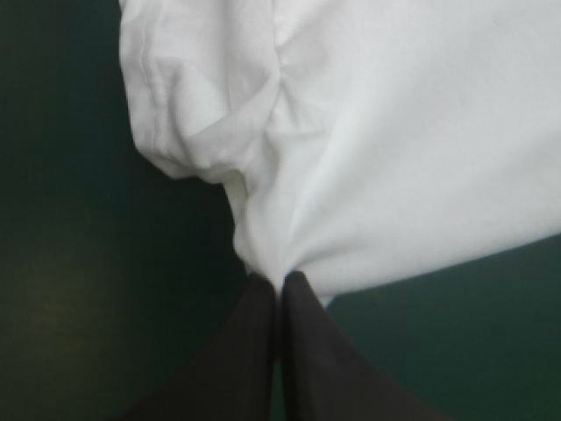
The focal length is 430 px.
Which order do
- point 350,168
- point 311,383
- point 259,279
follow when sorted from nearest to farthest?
point 311,383, point 259,279, point 350,168

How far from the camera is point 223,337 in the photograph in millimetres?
83

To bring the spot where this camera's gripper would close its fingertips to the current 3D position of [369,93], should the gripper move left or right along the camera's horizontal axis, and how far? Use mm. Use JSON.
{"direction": "right", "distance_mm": 38}

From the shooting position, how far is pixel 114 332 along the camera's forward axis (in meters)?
0.201

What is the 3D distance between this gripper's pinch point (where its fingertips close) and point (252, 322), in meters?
0.033

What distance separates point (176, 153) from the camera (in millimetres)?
177

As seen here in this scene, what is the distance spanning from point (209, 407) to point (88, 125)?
174 mm

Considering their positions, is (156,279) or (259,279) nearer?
(259,279)

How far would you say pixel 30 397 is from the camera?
0.197 meters

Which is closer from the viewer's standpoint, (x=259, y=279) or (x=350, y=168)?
(x=259, y=279)

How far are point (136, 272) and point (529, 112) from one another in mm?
191

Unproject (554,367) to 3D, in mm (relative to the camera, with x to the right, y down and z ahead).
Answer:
(137, 88, 216)

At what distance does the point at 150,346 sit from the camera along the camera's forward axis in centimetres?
20.2

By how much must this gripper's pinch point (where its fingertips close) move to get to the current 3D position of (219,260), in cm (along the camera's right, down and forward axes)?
(-2.9, 0.3, 8.5)

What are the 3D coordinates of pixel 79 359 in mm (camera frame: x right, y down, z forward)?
(-90, 77, 199)

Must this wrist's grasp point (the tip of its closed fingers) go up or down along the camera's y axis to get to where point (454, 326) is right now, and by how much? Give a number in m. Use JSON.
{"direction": "down", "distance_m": 0.035}

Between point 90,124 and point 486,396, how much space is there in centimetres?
23.0

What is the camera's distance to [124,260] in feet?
0.663

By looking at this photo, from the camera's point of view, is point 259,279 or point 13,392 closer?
point 259,279

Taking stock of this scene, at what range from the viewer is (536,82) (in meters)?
0.195

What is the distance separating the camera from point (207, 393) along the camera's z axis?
65 mm

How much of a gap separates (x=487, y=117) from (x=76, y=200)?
188 mm

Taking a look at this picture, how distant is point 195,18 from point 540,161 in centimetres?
16.1

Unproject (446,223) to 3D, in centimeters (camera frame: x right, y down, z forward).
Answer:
(7.1, 1.4, 18.4)

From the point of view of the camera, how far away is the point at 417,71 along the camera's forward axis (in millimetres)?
190

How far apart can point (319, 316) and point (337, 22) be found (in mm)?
135

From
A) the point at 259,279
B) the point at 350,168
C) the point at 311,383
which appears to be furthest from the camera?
the point at 350,168
